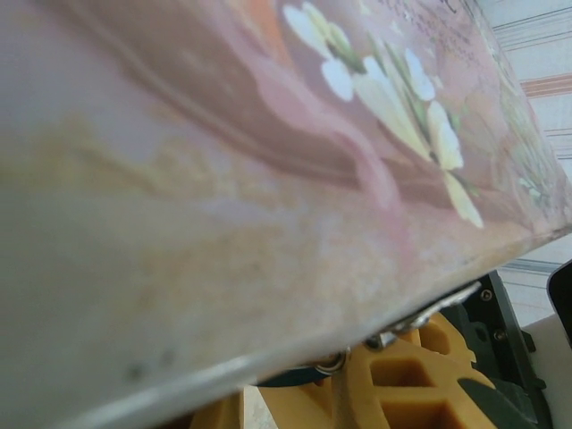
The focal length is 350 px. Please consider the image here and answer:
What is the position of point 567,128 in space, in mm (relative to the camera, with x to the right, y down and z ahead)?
(452, -133, 547)

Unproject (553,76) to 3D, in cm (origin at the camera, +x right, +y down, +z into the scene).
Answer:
(44.0, -22.0, 55.8)

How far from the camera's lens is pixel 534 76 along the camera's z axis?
1.886 ft

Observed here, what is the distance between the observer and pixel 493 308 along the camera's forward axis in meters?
0.130

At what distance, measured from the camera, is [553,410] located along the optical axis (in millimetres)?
115

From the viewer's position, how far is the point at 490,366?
0.385ft

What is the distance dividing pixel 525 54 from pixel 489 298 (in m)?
0.634

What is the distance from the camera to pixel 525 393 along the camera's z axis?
0.111 m

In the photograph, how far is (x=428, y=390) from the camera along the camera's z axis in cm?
6.1

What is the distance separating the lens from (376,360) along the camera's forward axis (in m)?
0.070

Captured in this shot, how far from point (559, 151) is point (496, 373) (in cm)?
59.3

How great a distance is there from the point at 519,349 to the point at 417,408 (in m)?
0.092

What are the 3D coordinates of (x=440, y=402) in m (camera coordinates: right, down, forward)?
(0.026, 0.032, 0.057)

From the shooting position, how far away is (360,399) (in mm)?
59

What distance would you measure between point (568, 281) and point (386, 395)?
0.083 meters

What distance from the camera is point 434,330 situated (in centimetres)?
11.3
